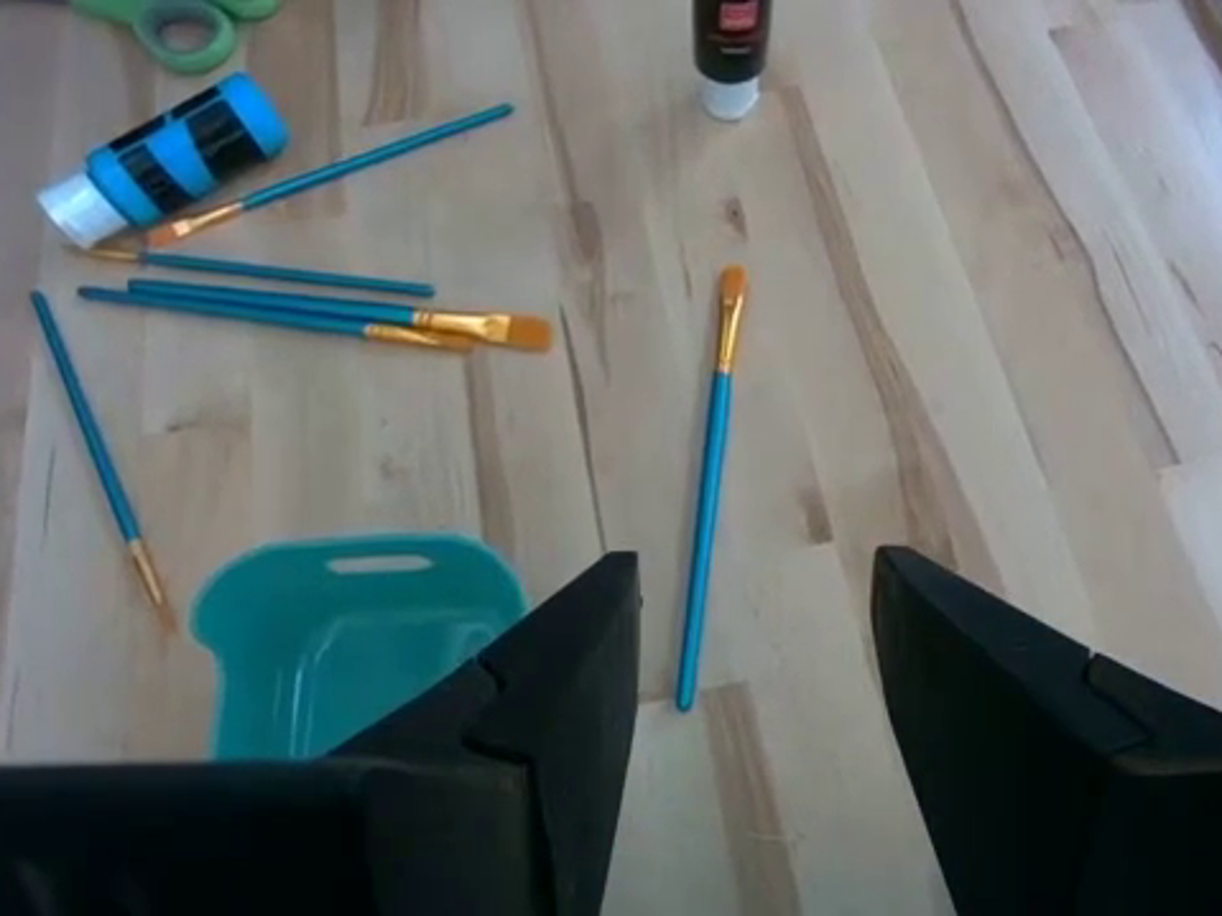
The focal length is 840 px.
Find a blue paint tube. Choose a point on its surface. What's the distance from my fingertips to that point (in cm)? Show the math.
Where the fingertips would meet: pixel (776, 594), depth ≈ 10.9 cm
Blue paint tube: pixel (179, 154), depth ≈ 34.9 cm
Ahead = object depth − fingertip depth = 34.9 − 10.9 = 24.0 cm
Right of the fingertips ≈ -22.9 cm
Down from the fingertips ≈ -14.5 cm
Straight-line distance = √(ahead² + right² + down²) = √(24.0² + (-22.9)² + (-14.5)²) = 36.2 cm
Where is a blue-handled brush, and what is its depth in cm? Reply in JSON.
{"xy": [736, 281], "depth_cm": 35.9}
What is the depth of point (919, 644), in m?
0.09
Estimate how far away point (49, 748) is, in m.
0.29
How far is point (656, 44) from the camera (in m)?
0.41
